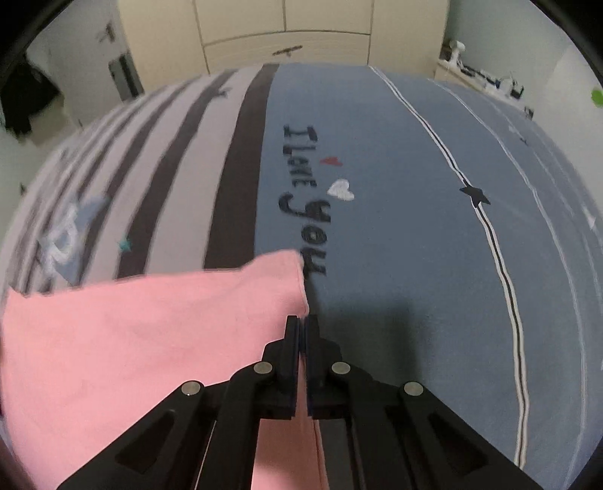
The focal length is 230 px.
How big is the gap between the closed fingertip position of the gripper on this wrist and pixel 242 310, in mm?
54

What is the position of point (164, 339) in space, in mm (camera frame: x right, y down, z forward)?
(-111, 68, 156)

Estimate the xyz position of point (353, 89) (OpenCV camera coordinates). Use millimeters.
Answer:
(101, -319, 345)

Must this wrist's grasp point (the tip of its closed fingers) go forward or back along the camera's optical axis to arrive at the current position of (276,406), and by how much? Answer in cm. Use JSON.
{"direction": "back", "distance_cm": 6.2}

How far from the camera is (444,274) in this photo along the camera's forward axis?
179 millimetres

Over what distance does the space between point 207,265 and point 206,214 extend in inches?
2.35

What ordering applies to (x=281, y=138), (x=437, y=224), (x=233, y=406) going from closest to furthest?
(x=233, y=406) → (x=437, y=224) → (x=281, y=138)

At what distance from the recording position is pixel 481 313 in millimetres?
160

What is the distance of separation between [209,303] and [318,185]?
0.153 metres

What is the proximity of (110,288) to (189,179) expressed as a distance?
158 millimetres

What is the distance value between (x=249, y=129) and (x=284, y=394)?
0.318m

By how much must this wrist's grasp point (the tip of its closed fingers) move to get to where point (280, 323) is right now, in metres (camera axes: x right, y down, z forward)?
(-0.014, 0.009, 0.022)

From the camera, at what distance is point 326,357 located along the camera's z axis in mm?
91

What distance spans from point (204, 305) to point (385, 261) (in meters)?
0.154

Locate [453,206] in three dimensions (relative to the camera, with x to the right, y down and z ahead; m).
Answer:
(0.172, -0.056, 0.212)

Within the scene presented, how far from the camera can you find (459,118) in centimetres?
30.4

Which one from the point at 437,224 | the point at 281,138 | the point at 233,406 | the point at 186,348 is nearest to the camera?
the point at 233,406

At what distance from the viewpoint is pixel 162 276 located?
0.183 m

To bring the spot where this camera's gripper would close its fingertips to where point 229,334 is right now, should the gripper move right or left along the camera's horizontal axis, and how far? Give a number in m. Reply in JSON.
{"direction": "left", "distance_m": 0.052}

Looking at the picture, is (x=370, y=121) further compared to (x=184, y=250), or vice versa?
(x=370, y=121)

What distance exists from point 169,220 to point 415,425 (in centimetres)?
26.6

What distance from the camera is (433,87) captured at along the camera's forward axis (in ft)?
1.264

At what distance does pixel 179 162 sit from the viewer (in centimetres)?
26.5

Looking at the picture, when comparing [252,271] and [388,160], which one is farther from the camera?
[388,160]

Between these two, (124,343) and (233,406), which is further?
(124,343)

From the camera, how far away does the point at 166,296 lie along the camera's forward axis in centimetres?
17.5

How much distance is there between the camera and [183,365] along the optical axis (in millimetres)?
143
